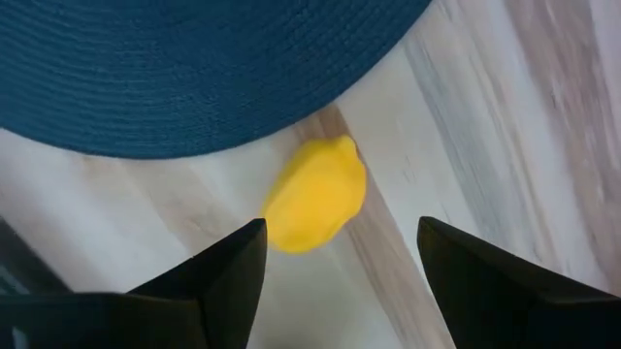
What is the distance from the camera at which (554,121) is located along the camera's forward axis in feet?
0.564

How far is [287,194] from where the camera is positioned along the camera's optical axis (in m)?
0.147

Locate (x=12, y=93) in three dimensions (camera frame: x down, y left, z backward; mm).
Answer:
(-47, 168, -174)

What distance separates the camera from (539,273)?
66 millimetres

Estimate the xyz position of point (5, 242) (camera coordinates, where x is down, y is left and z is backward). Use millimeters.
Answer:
(43, 201, -203)

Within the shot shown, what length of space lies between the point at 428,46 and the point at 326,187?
0.092 meters

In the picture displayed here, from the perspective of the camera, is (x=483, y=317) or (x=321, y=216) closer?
(x=483, y=317)

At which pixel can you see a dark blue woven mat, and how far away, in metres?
(185, 68), 0.168 metres

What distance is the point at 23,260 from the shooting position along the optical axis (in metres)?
0.208

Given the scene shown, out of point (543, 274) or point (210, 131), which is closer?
point (543, 274)

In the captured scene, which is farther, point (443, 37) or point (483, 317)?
point (443, 37)

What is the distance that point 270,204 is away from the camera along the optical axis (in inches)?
6.05

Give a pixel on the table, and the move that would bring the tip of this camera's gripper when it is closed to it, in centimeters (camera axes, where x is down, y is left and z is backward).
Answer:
[505, 145], offset (-3.7, -9.9, -6.8)

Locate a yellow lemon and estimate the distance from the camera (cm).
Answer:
(317, 197), 14.5 cm

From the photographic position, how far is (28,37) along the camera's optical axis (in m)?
0.164

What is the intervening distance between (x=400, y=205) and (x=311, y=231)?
6.7 centimetres

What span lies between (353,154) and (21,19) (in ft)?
0.605

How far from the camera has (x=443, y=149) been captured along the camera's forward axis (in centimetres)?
18.0

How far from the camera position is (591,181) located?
0.182m

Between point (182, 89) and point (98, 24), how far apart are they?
0.170 ft
